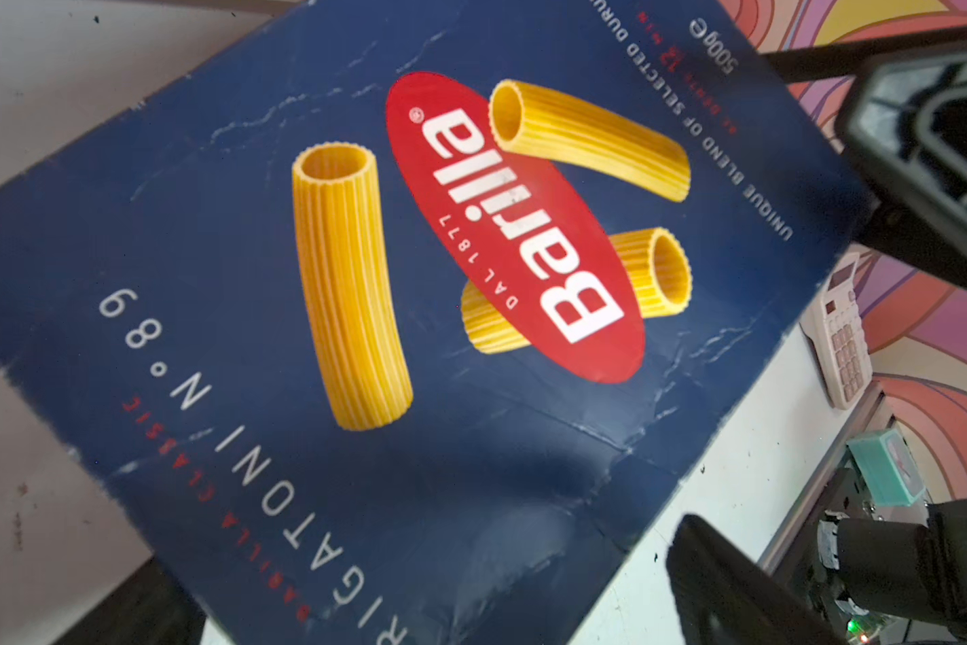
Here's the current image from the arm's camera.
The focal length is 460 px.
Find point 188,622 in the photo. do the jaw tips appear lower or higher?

higher

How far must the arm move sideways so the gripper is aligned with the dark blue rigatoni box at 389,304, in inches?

left: 0.4 inches

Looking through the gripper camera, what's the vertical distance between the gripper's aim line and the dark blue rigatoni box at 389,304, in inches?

up: 1.7 inches

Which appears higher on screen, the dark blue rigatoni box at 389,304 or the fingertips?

the dark blue rigatoni box at 389,304

